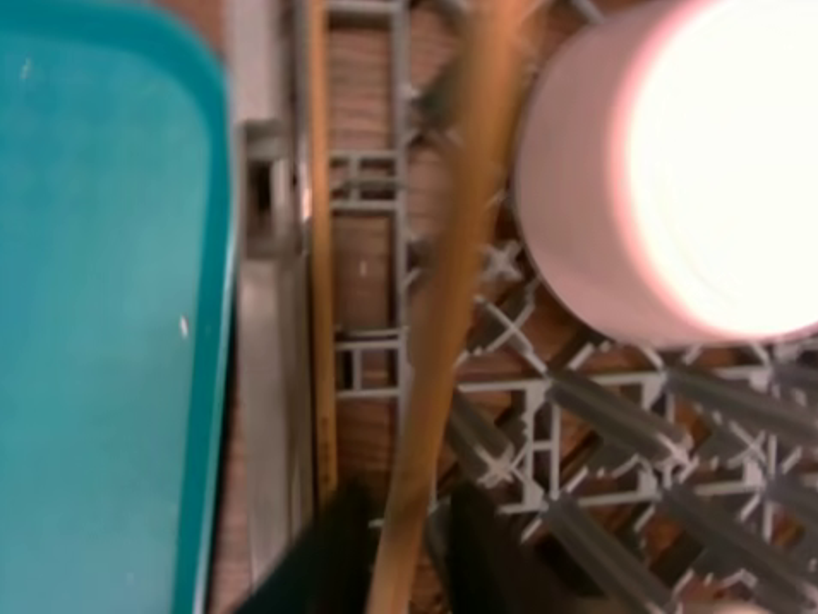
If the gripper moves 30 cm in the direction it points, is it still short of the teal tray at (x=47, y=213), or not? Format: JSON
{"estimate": false}

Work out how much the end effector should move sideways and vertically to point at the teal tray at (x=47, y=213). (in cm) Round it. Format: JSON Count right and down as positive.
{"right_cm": -13, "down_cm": -2}

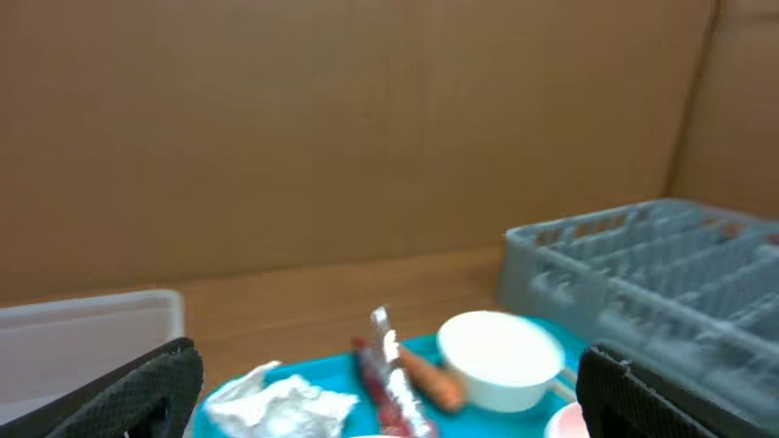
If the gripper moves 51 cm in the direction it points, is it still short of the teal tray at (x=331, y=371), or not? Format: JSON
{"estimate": false}

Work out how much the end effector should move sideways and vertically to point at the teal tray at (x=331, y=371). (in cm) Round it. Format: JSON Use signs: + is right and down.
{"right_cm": -6, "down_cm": 25}

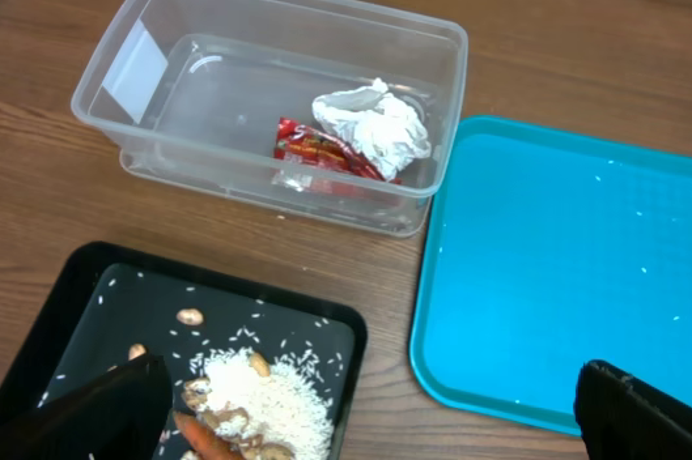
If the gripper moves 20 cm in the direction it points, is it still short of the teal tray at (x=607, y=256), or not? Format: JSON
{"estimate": true}

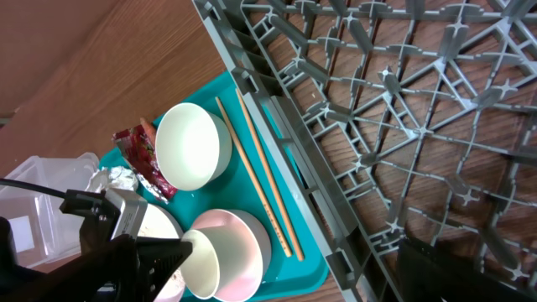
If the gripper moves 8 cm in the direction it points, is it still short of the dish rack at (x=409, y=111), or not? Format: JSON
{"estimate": true}

